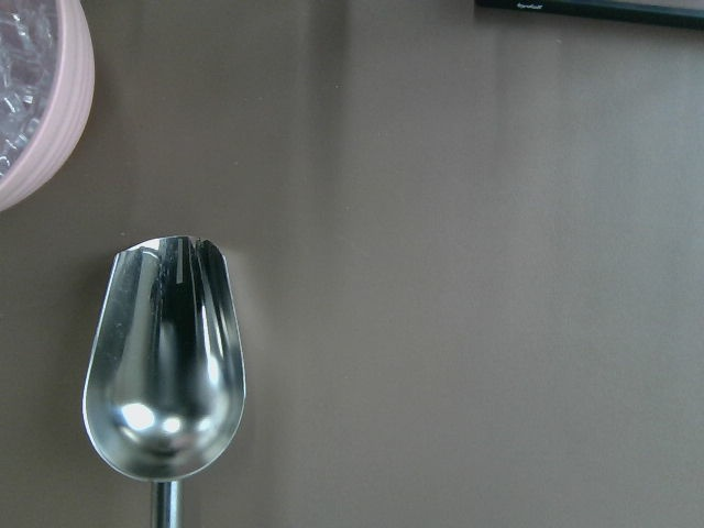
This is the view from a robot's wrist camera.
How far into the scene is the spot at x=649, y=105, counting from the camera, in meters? 0.338
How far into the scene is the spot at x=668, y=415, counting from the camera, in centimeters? 34.6
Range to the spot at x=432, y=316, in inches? 13.5
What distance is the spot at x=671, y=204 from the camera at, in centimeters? 34.0
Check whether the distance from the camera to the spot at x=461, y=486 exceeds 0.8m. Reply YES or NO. NO
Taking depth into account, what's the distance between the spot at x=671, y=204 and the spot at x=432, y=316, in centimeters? 17.7
